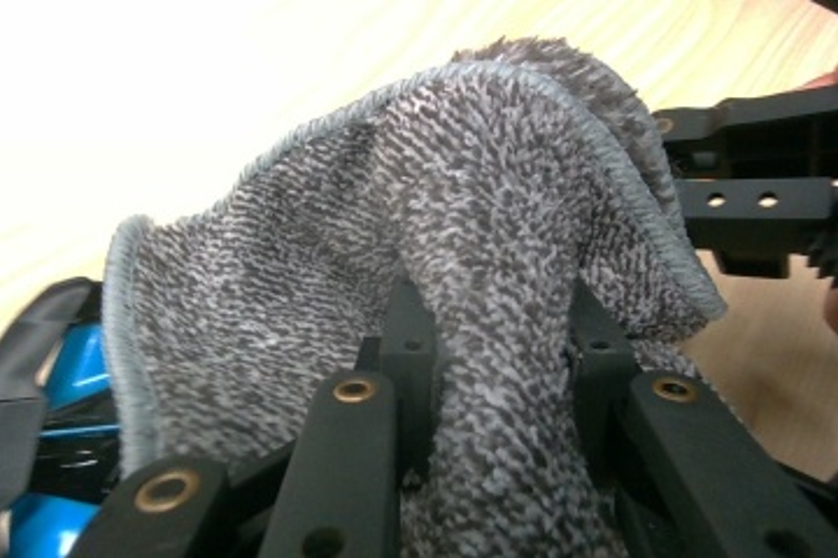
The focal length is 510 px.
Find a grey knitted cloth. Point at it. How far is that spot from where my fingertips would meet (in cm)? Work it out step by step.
Where the fingertips would meet: pixel (481, 312), depth: about 11.4 cm
Grey knitted cloth: pixel (480, 182), depth: about 8.1 cm
Ahead = object depth - fingertip depth = 8.1 - 11.4 = -3.3 cm
Right of the fingertips: about -0.3 cm
Down from the fingertips: about -2.3 cm
Straight-line distance = sqrt(ahead^2 + right^2 + down^2) = sqrt((-3.3)^2 + (-0.3)^2 + (-2.3)^2) = 4.0 cm
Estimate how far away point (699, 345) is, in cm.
16.4
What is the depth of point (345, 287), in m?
0.103
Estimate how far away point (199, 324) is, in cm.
9.8
